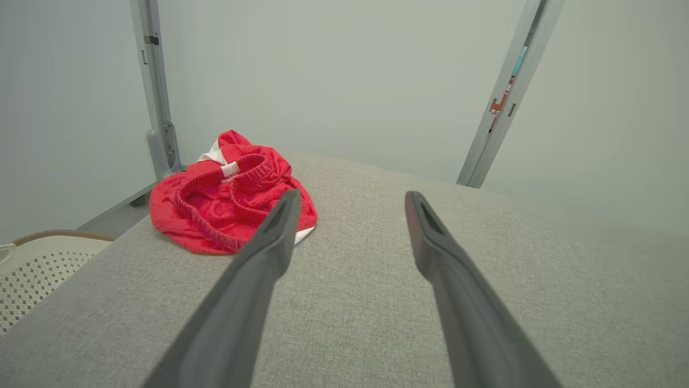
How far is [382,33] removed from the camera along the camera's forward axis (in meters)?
0.664

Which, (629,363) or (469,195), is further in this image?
(469,195)

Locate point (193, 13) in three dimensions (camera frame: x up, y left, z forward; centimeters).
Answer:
(48.1, 42.5, 72.2)

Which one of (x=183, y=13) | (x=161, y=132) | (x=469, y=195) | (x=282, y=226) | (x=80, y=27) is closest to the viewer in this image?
(x=282, y=226)

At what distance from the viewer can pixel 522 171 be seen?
0.754 m

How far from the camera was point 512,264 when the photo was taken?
30.3cm

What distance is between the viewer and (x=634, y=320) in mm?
255

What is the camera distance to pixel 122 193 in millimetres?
720

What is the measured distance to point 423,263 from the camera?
0.083 m

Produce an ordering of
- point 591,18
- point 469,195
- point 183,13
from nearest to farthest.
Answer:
point 469,195 < point 591,18 < point 183,13

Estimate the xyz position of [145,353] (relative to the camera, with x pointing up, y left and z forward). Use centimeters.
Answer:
(-12.2, 14.3, 18.2)

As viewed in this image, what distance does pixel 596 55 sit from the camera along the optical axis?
59.9 centimetres

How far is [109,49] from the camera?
1.947 feet

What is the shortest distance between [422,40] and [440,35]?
1.74 inches

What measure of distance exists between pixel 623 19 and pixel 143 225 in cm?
100.3

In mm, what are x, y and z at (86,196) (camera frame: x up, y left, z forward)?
(-31, 627, 615)

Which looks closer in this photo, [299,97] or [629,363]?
[629,363]

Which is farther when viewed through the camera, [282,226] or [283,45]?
[283,45]

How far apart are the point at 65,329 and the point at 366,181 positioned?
0.373m

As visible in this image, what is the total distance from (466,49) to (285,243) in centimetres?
73.9

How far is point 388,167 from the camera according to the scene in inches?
32.32

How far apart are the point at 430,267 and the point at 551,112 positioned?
81.4cm

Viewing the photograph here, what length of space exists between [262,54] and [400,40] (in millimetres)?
381
